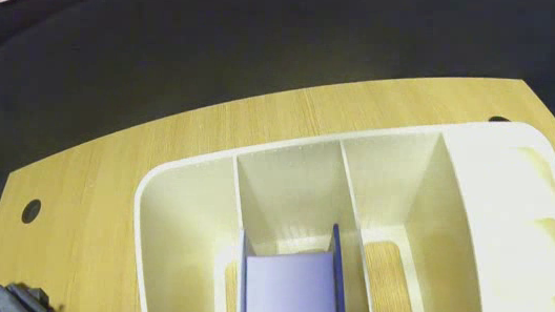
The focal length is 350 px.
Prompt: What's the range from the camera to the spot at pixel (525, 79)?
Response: 52.6cm

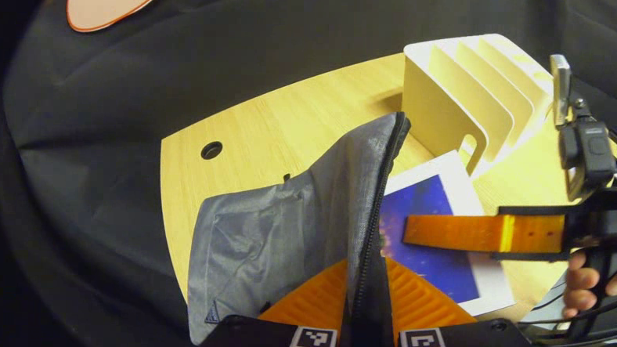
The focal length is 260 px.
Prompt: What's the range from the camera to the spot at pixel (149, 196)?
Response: 62.9cm

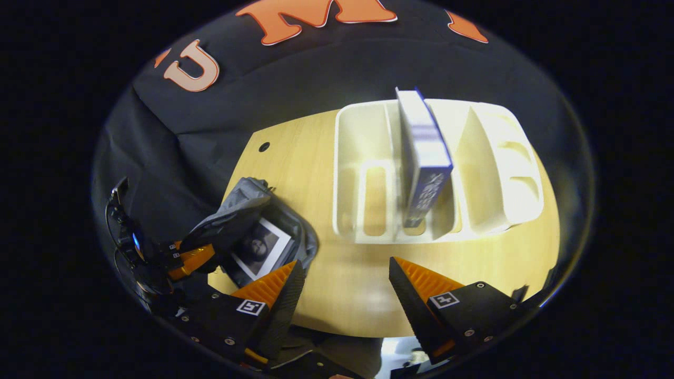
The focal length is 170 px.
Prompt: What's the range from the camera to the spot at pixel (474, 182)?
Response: 24.1cm

